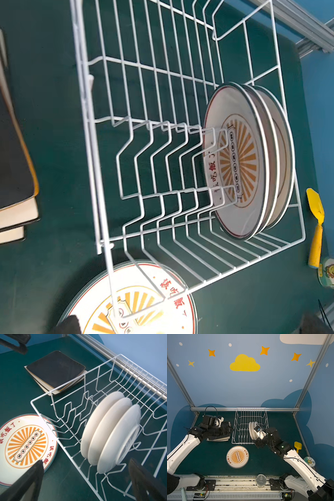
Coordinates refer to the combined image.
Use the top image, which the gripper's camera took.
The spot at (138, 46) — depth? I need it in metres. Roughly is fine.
0.37 m
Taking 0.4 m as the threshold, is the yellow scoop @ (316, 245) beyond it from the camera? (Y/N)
Y
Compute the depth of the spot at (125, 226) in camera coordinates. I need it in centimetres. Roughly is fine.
32 cm
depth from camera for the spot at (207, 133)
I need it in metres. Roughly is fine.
0.38 m
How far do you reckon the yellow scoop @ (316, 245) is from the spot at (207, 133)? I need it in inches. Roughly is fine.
17 in
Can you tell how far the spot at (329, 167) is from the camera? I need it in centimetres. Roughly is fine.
66 cm
